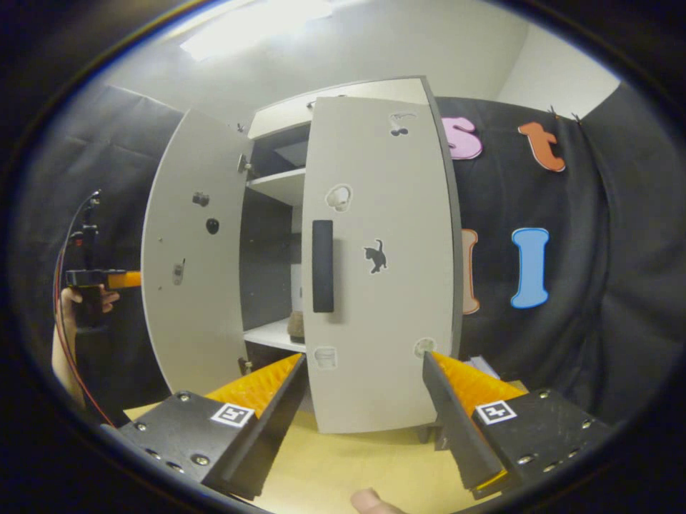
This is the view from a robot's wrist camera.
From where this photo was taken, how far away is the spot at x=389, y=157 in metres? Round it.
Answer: Looks like 0.37 m.
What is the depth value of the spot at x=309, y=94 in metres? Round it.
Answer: The spot at x=309, y=94 sits about 0.53 m away.
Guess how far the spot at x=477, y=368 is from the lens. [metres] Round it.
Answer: It's roughly 0.46 m from the lens.
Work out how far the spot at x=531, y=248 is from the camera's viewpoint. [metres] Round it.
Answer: Around 0.61 m.
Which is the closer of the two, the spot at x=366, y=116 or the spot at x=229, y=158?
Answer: Closer: the spot at x=366, y=116
